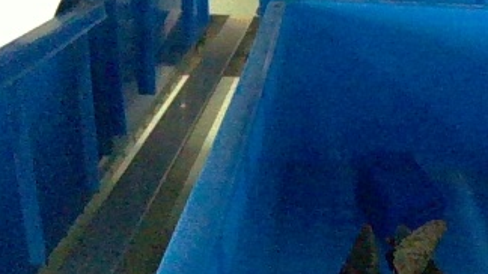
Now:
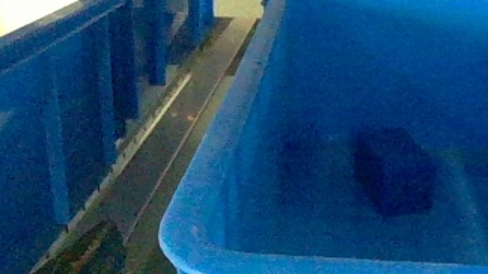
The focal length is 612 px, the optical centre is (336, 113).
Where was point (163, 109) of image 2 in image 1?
[155, 117]
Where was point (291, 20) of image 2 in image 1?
[288, 34]
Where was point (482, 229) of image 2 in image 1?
out of view
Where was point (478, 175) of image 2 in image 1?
out of view
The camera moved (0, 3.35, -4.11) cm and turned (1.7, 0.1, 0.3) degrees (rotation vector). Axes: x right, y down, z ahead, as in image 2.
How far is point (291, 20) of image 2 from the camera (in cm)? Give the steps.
Match in image 1: (288, 34)
Lens distortion: small
With the camera's turn undone = (288, 34) rotated by (-1.7, -0.1, -0.3) degrees = (287, 53)
Parallax in y = 53 − 20 = 33 px
Pixels from centre = 53 − 113 = -60 px
Depth = (focal length × move down − pixels from centre × move ahead) / parallax = (612 × 3.35 − (-60) × (-4.11)) / 33 = (2050.2 − 246.6) / 33 = 1803.6 / 33 = 54.7 cm
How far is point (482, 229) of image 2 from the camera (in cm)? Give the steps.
Match in image 1: out of view, so can't triangulate
Depth by eye ≈ 49.0 cm
